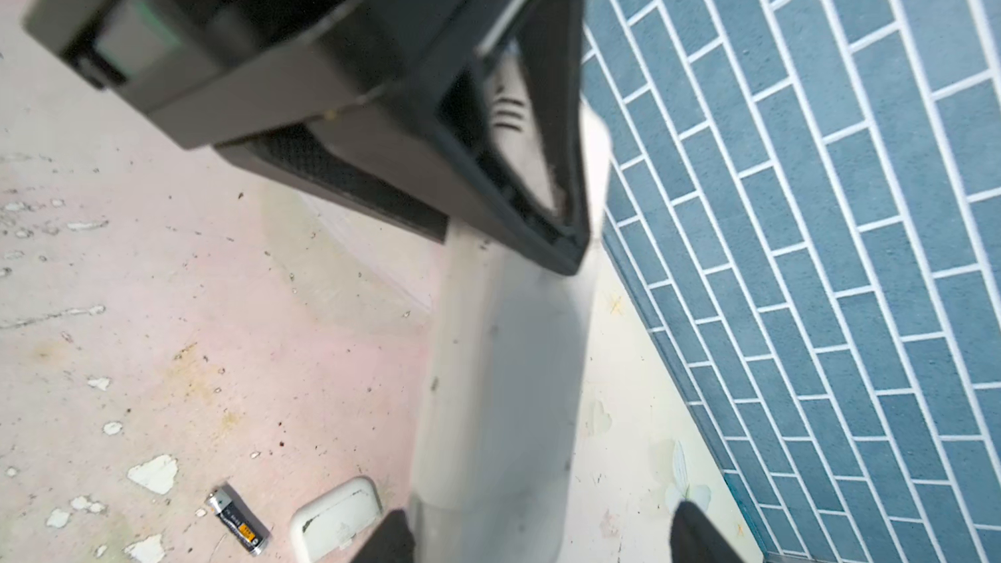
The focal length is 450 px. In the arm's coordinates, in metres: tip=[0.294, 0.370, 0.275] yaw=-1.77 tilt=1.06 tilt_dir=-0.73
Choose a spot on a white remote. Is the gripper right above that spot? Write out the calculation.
White remote: pixel (509, 393)
Spot straight below the gripper: (487, 524)
Offset right in the image ≈ 0.000 m
Offset up in the image ≈ 0.027 m
Image right, in the arm's axes = (cos(yaw), sin(yaw)) = (cos(-1.77), sin(-1.77)) = (-0.198, -0.980)
Image up, in the arm's axes = (-sin(yaw), cos(yaw)) = (0.980, -0.198)
Move = offset right × image right + offset up × image up = 0.000 × (-0.198, -0.980) + 0.027 × (0.980, -0.198) = (0.026, -0.005) m
New position = tip + move = (0.294, 0.370) + (0.026, -0.005) = (0.320, 0.365) m
Distance to move = √(0.026² + (-0.005)²) = 0.026 m
Lined up (within 0.02 m)? 0.026 ≥ 0.02, so no
